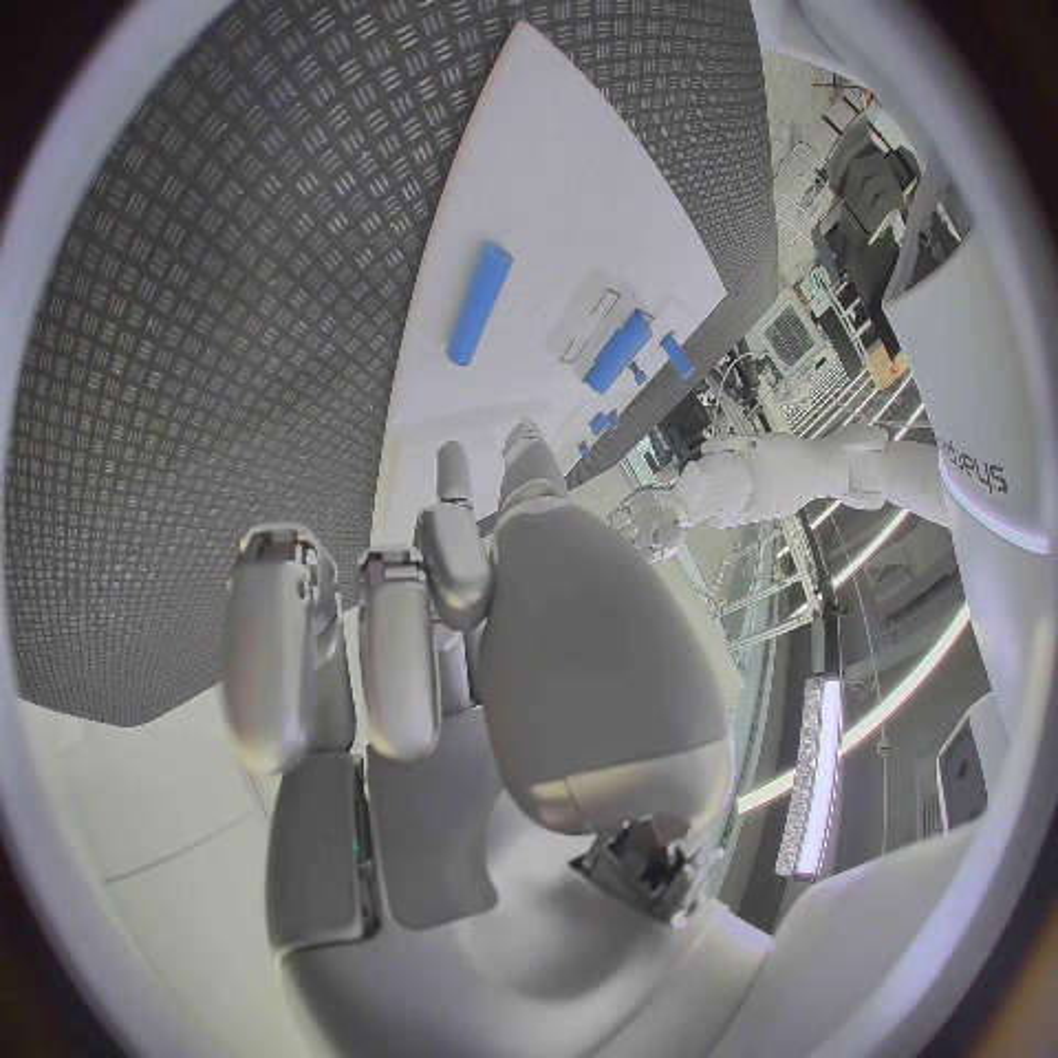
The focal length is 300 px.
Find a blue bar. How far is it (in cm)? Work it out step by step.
Pixel: (479, 303)
Opposite edges: (457, 364), (499, 246)
Size in pixels = √((499 - 457)² + (364 - 246)²) = 125 px
Actual size ≈ 4.8 cm
Distance = focal length × actual size / size in pixels = 300 × 4.8 / 125 = 11.5 cm
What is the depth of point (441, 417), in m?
0.197
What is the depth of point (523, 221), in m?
0.110
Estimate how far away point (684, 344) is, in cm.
34.6
